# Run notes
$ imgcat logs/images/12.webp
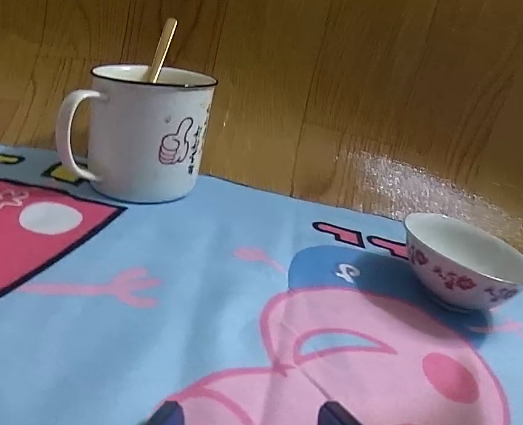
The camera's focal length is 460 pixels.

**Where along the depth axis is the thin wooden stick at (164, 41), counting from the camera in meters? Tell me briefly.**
Roughly 0.351m.

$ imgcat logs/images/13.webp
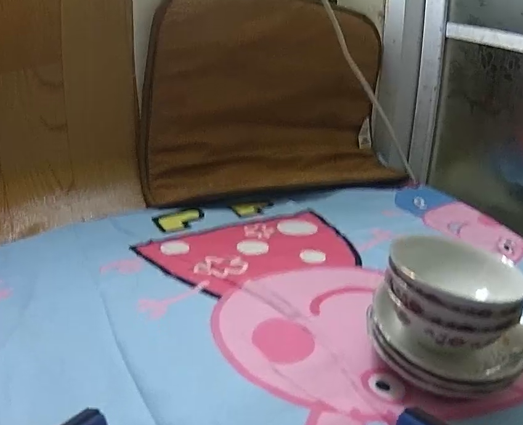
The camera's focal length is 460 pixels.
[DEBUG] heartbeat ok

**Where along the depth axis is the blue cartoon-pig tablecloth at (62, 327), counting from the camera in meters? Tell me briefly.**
0.314m, roughly.

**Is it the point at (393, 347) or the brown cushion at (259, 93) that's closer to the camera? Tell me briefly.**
The point at (393, 347), I think.

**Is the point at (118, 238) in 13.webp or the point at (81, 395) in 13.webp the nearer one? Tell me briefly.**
It's the point at (81, 395) in 13.webp.

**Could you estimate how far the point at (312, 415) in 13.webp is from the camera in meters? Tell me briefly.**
Estimated at 0.244m.

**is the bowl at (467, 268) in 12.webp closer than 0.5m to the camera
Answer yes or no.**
yes

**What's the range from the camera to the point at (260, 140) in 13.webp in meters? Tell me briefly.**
Estimated at 0.649m.

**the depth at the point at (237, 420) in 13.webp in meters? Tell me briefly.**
Depth: 0.238m.

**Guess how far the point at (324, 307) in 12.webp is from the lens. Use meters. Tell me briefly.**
Estimated at 0.238m.

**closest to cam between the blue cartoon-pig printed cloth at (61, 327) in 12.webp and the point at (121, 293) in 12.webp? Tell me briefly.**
The blue cartoon-pig printed cloth at (61, 327) in 12.webp, by the look of it.

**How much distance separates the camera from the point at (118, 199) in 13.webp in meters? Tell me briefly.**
Around 0.568m.

